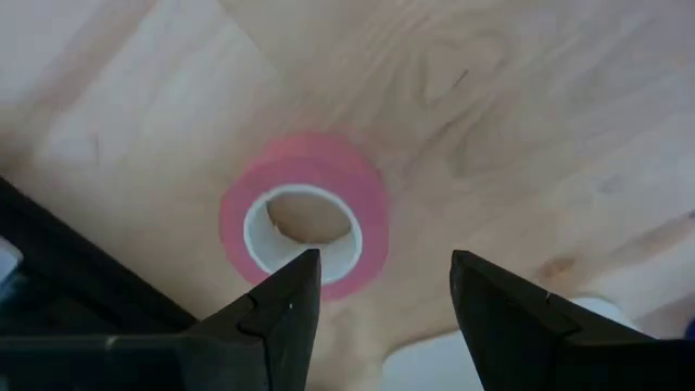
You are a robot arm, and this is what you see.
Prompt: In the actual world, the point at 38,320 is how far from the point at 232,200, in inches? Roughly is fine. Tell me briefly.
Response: About 3 inches, straight-line.

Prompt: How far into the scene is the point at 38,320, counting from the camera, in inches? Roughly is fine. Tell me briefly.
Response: About 5 inches.

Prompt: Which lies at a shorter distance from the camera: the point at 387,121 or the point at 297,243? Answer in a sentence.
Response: It's the point at 387,121.

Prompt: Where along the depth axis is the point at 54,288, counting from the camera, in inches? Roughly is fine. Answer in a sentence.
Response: It's roughly 5 inches from the lens.

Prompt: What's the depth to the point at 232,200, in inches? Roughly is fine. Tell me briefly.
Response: Roughly 5 inches from the viewpoint.

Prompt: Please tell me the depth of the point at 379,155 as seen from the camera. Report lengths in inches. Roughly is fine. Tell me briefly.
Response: Roughly 5 inches from the viewpoint.

